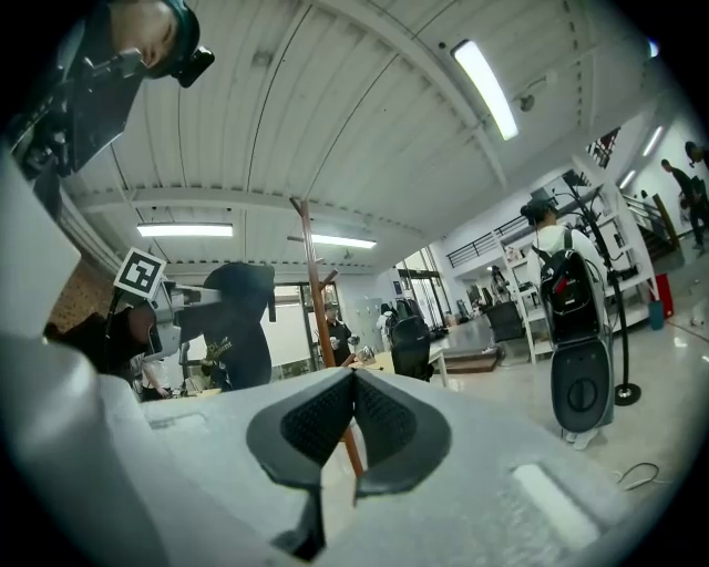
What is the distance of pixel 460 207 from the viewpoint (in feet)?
9.018

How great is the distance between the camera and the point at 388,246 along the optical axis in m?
3.844

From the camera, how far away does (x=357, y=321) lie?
360.5 centimetres

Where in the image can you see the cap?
(168, 33)

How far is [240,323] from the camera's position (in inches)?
10.83

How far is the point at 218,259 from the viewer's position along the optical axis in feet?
8.576

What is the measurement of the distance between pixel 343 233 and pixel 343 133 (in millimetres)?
1749

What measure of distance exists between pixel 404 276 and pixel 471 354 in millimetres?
3053

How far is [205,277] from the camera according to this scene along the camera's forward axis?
260.7cm

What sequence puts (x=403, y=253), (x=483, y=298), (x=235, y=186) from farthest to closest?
(x=483, y=298) > (x=403, y=253) > (x=235, y=186)

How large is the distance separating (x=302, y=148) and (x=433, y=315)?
5.271m

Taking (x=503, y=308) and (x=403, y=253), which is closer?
(x=503, y=308)

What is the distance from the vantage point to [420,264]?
5.223 meters

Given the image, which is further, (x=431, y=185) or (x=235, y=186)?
(x=431, y=185)

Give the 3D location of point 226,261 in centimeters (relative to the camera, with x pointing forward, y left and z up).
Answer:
(276.3, 259.1, 49.8)

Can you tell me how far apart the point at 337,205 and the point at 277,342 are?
294.4 centimetres

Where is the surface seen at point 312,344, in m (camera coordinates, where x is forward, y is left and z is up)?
(3.610, 1.041, -1.309)

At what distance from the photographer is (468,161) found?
5.657 feet
